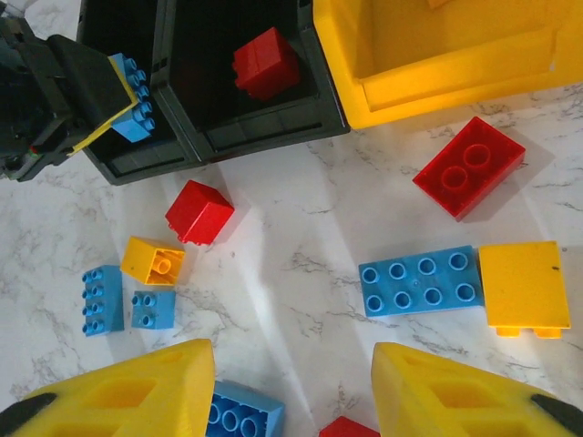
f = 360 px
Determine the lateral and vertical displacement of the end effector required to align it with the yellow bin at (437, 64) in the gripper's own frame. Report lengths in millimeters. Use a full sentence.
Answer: The in-plane displacement between the gripper axis and the yellow bin amounts to 75 millimeters to the right and 69 millimeters up.
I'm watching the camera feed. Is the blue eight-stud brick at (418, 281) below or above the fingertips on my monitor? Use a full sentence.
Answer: The blue eight-stud brick at (418, 281) appears above the fingertips in the picture.
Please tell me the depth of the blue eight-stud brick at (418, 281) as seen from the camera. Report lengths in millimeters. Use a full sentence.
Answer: In camera coordinates, the blue eight-stud brick at (418, 281) has a depth of 197 millimeters.
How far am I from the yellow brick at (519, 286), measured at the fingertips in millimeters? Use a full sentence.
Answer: The yellow brick at (519, 286) lies roughly 125 millimeters from the fingertips.
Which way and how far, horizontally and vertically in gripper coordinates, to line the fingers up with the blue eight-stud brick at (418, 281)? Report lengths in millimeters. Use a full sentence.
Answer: In the gripper's own frame, pointing the fingers straight at the blue eight-stud brick at (418, 281) calls for a shift of 68 millimeters to the right and 41 millimeters down.
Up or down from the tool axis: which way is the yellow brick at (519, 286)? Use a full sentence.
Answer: For pointing at the yellow brick at (519, 286), the required vertical shift in the tool frame is down.
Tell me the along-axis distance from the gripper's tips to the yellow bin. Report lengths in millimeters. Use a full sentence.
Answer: Depth-wise, along the approach, the yellow bin lies in front of the fingers by 136 millimeters.
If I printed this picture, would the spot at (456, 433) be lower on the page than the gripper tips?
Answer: Yes.
